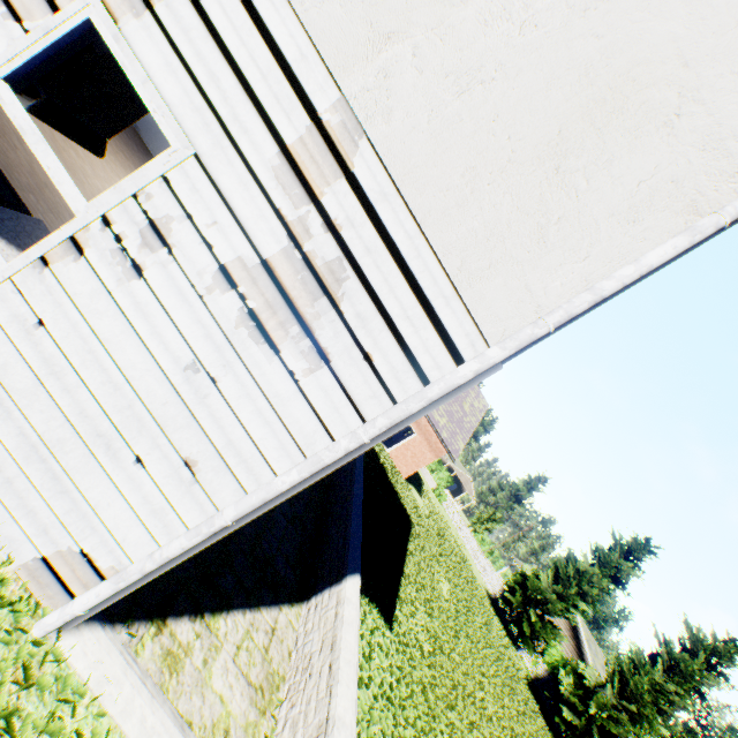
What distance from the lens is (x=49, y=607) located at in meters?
2.53

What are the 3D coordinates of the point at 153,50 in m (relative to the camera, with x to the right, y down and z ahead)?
(-1.26, -1.87, 2.16)

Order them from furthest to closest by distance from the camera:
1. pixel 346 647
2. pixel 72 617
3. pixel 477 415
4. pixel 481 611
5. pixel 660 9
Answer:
pixel 477 415 → pixel 481 611 → pixel 346 647 → pixel 72 617 → pixel 660 9

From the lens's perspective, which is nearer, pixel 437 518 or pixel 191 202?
pixel 191 202

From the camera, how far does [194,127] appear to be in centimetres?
221

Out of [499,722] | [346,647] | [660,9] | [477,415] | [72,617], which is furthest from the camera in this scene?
[477,415]

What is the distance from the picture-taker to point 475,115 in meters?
2.21

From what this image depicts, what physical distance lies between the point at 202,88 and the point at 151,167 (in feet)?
1.82

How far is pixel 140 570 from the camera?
2.37 metres

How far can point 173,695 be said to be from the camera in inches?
118

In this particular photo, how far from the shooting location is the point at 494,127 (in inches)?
87.2

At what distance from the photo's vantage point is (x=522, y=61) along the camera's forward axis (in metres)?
2.18

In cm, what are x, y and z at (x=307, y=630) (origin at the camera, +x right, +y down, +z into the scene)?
(-80, 340, 480)

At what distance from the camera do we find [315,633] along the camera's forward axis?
465cm

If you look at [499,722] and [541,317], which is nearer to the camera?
[541,317]

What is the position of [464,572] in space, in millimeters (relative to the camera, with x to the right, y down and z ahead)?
(6018, 12876, 23344)

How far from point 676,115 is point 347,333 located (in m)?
2.37

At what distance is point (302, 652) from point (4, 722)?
10.1 ft

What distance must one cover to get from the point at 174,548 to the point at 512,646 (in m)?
31.1

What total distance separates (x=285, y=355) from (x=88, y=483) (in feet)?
5.15

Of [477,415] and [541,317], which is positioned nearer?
[541,317]

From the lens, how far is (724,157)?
2238 millimetres

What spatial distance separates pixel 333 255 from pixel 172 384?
132 cm
